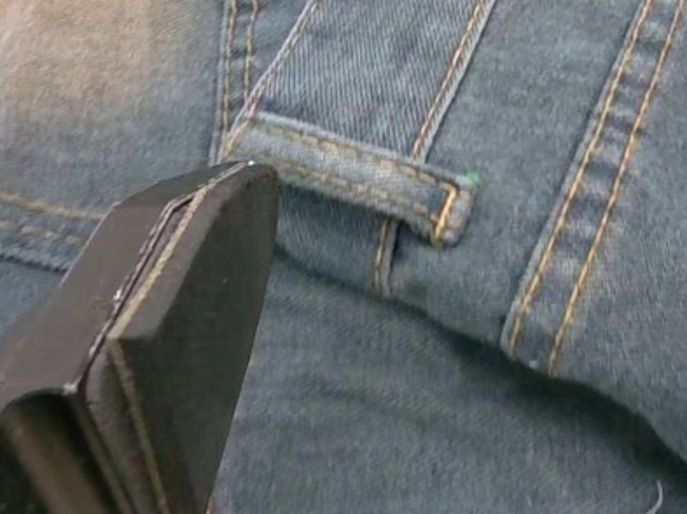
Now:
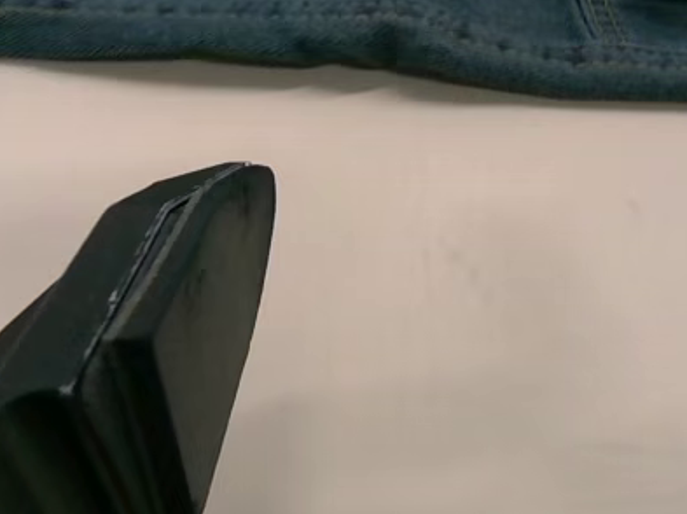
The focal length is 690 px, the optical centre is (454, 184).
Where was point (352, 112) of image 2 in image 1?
hidden
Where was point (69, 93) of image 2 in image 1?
out of view
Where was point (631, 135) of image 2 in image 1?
hidden
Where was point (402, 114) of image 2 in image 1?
hidden
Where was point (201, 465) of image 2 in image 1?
on the gripper
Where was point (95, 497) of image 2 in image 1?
on the gripper
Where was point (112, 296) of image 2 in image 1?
on the gripper
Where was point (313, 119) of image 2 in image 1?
hidden
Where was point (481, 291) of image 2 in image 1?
out of view
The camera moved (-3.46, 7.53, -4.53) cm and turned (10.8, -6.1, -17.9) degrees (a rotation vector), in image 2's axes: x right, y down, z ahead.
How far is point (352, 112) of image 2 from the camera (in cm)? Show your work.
In image 1: hidden, so can't triangulate
Depth ≈ 18.2 cm
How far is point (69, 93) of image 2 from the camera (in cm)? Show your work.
In image 1: out of view, so can't triangulate
Depth ≈ 17.9 cm
